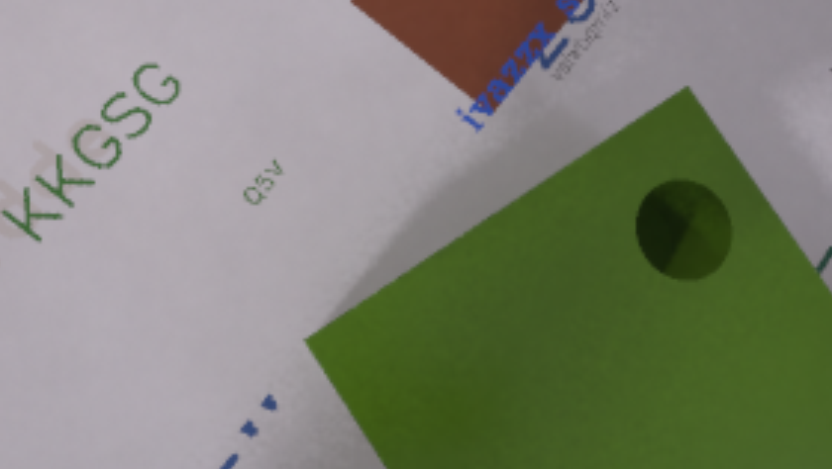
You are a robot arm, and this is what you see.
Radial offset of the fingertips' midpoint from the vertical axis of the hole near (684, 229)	10 cm
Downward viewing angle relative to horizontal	82°
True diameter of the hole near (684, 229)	3 cm
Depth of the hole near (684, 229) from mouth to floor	4 cm
